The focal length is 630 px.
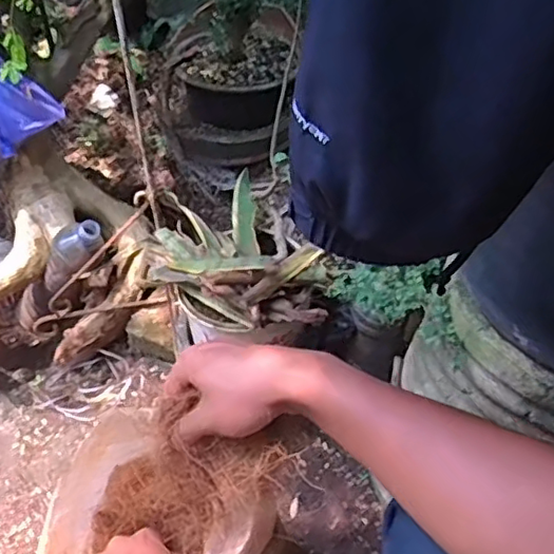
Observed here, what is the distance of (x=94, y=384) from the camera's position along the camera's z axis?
105.9cm

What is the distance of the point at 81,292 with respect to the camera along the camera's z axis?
101.4cm

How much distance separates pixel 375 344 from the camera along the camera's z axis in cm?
84.2

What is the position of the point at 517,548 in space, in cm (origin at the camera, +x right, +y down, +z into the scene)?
(13.8, 15.6, 35.7)

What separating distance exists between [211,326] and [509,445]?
1.569 ft

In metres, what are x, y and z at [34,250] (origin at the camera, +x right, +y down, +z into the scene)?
(-0.388, -0.040, 1.003)

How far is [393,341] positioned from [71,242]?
505mm

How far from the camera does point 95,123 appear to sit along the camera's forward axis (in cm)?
145.5

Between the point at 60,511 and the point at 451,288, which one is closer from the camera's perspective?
the point at 60,511

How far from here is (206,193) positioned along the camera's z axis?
3.913ft

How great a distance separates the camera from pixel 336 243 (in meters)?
0.338

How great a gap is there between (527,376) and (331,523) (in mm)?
395

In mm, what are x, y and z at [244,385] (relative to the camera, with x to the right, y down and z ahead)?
(-23, 78, 442)

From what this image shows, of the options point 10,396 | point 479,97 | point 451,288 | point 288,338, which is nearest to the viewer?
point 479,97

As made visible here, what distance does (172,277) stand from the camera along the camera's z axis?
0.813 meters

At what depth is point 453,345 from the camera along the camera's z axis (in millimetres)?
612

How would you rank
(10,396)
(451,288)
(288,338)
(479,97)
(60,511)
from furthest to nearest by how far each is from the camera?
(10,396), (288,338), (451,288), (60,511), (479,97)

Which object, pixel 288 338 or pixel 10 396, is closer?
pixel 288 338

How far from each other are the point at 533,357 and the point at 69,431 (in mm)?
675

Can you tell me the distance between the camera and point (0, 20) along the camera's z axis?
2.800ft

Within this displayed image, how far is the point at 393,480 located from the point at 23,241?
2.600 feet
